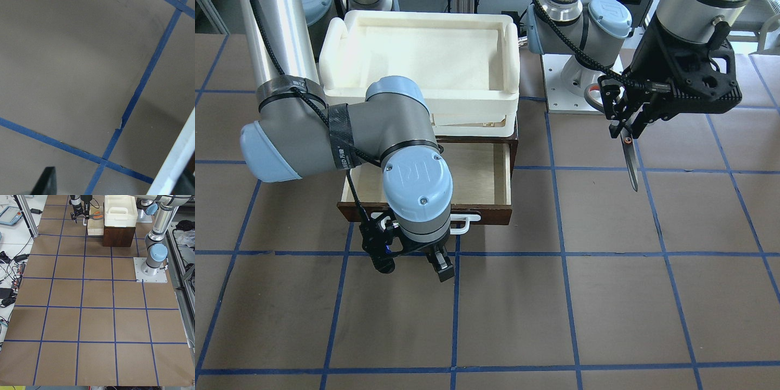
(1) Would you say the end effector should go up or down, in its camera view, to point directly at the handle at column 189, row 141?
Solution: Up
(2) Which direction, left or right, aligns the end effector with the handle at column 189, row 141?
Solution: Right
